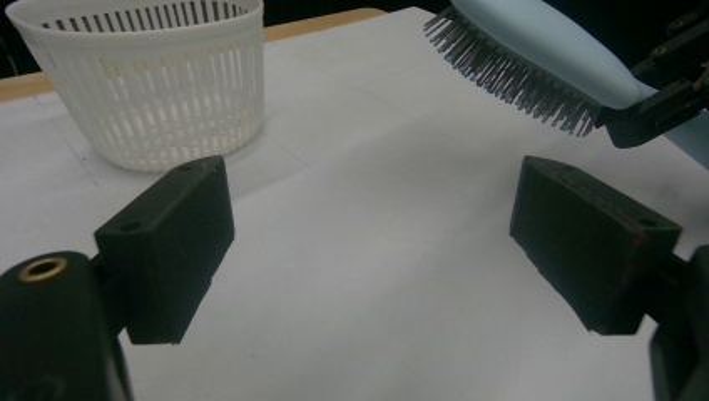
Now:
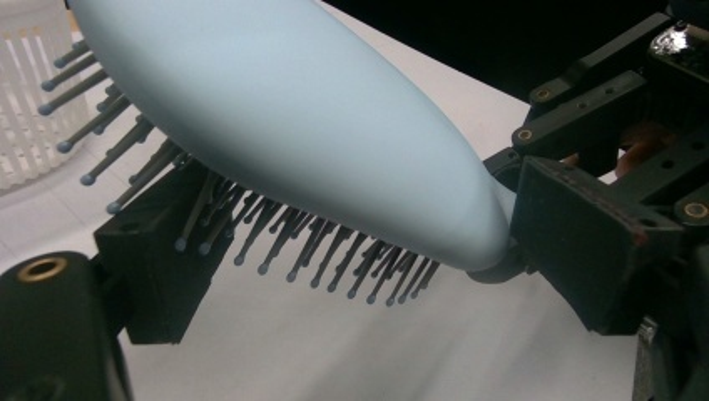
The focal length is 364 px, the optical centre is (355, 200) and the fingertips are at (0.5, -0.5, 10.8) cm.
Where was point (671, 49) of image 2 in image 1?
out of view
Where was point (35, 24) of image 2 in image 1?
[238, 40]
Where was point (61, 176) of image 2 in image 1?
[249, 149]
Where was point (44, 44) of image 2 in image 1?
[241, 55]
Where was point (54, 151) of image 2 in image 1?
[243, 132]
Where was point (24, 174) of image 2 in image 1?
[225, 148]
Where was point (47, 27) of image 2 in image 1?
[245, 42]
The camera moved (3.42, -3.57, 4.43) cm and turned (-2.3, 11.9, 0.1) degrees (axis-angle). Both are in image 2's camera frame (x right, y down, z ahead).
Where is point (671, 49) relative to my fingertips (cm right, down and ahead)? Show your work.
Match in image 1: out of view, so can't triangulate
Estimated depth ~ 12.6 cm
Right of the camera = (x - centre x) * depth / focal length = (671 - 355) * 12.6 / 364 = 10.9 cm
Down from the camera = (y - centre y) * depth / focal length = (49 - 200) * 12.6 / 364 = -5.2 cm
From the fingertips = (right, down, depth) - fingertips = (10.9, -5.2, 12.6) - (0.5, -0.5, 10.8) = (10.4, -4.7, 1.8) cm
Between the fingers? no
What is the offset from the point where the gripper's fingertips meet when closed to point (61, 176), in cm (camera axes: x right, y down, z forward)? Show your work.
Match in image 1: (249, 149)
Lens distortion: small
Corrected for the turn = (249, 149) rotated by (2.3, -11.9, -0.1) degrees = (159, 129)
Parallax in x = 159 - 61 = 98 px
Pixels from centre = 159 - 355 = -196 px
Depth = (focal length * move right - pixels from centre * move ahead) / parallax = (364 * 3.42 - (-196) * 4.43) / 98 = (1244.88 - (-868.28)) / 98 = 2113.16 / 98 = 21.6 cm
Right of the camera ~ -17.7 cm
Down from the camera ~ -1.5 cm
From the fingertips = (right, down, depth) - fingertips = (-17.7, -1.5, 21.6) - (0.5, -0.5, 10.8) = (-18.2, -1.0, 10.8) cm
Between the fingers? no
